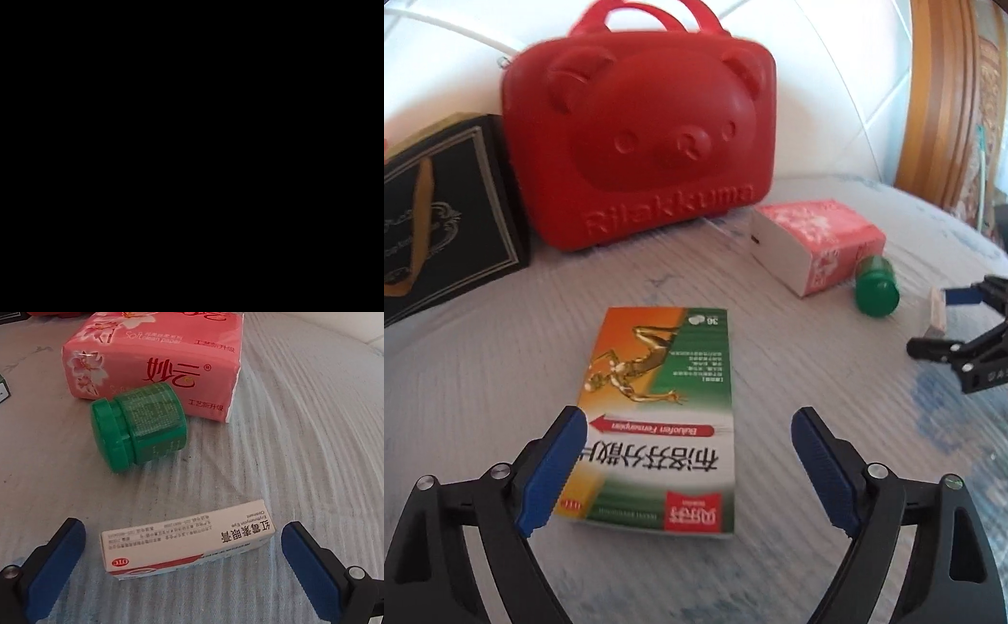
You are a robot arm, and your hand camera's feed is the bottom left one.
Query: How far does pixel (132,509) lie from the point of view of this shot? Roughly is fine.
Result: 12 centimeters
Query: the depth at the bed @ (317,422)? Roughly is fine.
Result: 17 centimeters
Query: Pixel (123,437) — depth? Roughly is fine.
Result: 11 centimeters
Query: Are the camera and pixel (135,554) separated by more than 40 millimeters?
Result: Yep
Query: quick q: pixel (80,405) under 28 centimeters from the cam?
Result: Yep
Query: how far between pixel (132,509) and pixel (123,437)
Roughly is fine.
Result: 4 centimeters
